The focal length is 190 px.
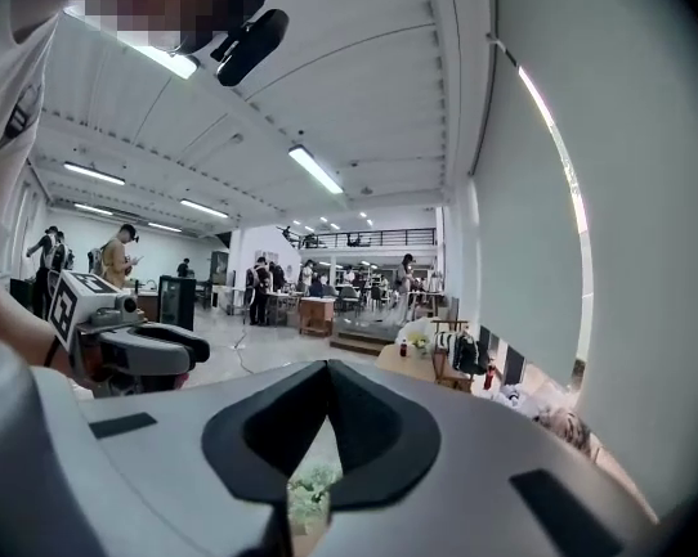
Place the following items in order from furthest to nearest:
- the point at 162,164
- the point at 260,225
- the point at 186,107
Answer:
the point at 260,225
the point at 162,164
the point at 186,107

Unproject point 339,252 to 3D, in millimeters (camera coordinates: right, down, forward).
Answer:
(-267, -727, 5439)

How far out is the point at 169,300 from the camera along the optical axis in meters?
1.578

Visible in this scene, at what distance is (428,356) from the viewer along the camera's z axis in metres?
1.870

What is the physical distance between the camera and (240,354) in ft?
8.275

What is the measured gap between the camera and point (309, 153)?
1986 mm

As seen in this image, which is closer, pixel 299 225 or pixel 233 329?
pixel 233 329

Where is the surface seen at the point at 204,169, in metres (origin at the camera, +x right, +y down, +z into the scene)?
(-2.487, -1.890, 2.526)

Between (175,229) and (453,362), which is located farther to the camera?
(175,229)

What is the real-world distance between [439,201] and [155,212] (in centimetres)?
698.1

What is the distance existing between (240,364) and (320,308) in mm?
2027

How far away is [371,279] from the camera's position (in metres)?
5.435

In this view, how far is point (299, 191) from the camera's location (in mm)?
3596

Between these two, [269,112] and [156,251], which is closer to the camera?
[269,112]

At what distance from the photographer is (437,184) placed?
10.276 ft

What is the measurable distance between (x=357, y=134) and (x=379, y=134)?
0.879 ft

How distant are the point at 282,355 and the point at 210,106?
341.0cm

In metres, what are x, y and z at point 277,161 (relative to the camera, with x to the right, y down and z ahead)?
(-1.081, -1.813, 2.569)

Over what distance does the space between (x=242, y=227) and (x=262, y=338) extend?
2.973 m

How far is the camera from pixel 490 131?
4.150 feet

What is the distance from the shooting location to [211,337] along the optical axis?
9.509 ft

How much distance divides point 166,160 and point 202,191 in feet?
4.220

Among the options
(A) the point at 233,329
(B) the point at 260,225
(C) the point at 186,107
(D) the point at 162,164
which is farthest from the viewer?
(B) the point at 260,225
